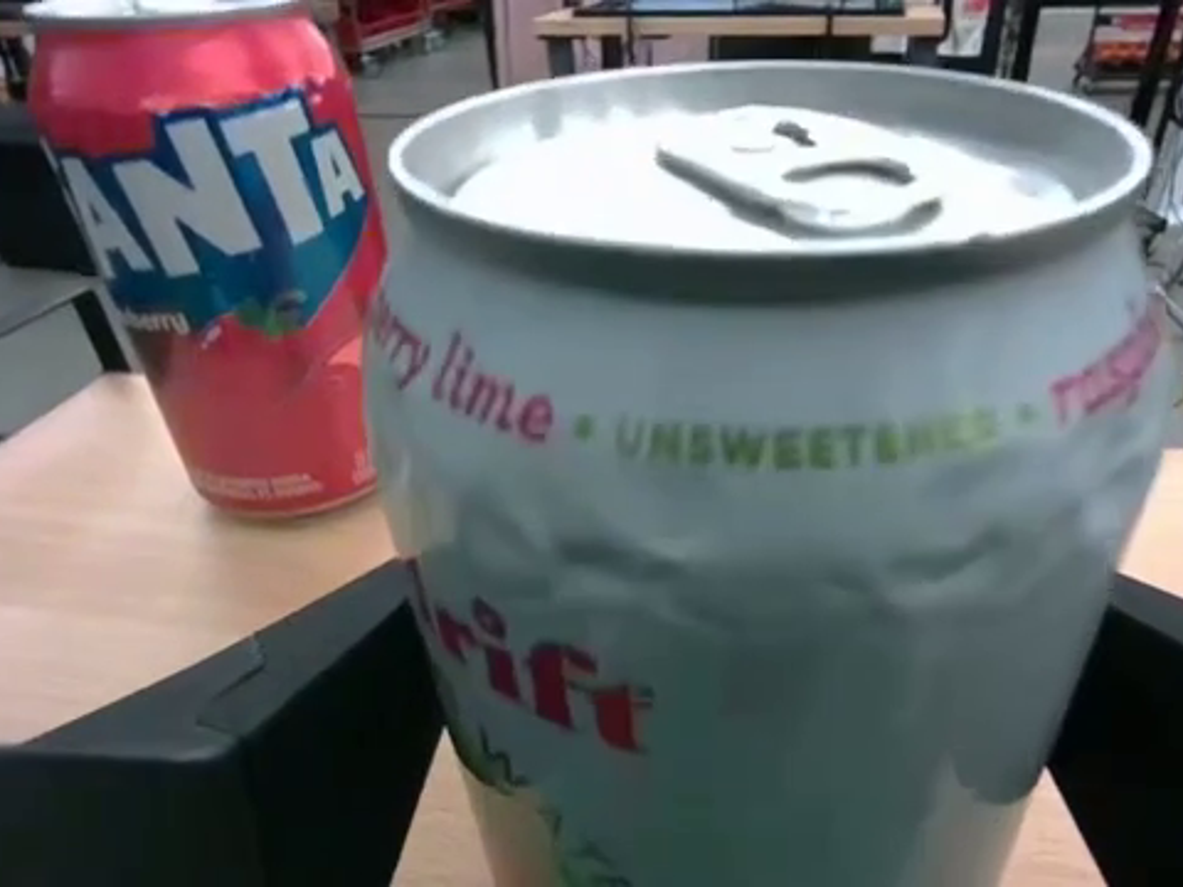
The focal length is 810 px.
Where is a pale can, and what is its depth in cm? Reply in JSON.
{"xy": [775, 469], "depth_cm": 4.9}
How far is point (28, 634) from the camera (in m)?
0.185
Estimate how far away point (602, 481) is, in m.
0.051
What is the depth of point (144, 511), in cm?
22.1
